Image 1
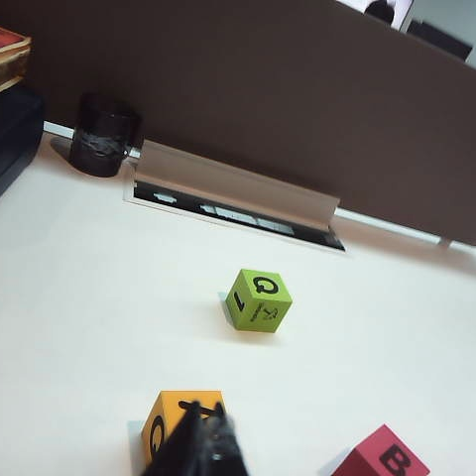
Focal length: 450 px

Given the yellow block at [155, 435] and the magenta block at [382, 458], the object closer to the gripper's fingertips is the yellow block.
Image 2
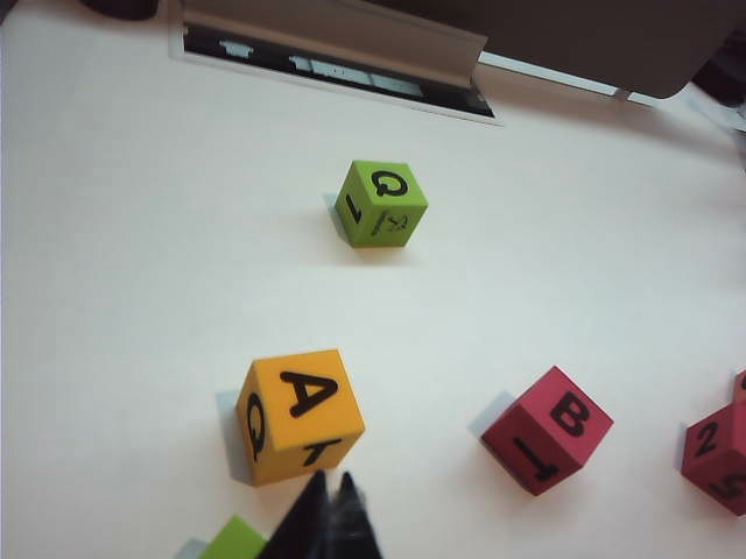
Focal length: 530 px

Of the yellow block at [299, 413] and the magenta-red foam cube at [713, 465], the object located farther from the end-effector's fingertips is the magenta-red foam cube.
